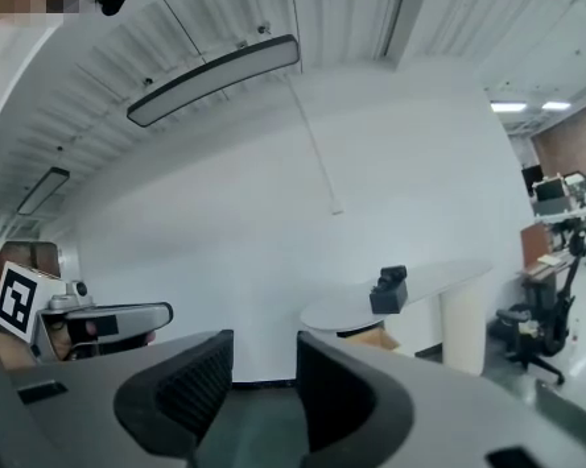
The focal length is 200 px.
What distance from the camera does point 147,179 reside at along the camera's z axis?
155.0cm

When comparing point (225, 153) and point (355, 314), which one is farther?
point (225, 153)

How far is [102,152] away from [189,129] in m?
1.04

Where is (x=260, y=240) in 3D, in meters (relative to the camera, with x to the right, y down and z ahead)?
(-0.236, 0.048, 1.447)

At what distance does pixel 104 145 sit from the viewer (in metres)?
1.37

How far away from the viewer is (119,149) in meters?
1.53

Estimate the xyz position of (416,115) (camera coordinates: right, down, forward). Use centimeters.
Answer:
(104.6, -97.2, 142.1)

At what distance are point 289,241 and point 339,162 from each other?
693 millimetres

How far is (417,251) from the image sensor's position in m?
1.37

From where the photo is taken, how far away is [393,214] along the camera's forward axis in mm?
1397

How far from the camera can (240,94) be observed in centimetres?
153.1

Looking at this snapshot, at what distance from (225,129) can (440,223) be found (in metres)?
1.86

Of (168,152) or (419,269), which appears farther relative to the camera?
(168,152)

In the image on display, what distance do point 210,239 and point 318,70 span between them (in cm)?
174.1

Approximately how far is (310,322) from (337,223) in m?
0.74

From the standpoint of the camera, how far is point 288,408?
115.4 cm

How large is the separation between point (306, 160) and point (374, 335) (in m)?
1.22

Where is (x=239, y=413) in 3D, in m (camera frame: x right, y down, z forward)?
(-0.350, 1.336, 1.133)

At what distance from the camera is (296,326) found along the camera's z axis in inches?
54.99

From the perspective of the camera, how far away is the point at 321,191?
1.44 metres

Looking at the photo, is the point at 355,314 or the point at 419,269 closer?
the point at 355,314
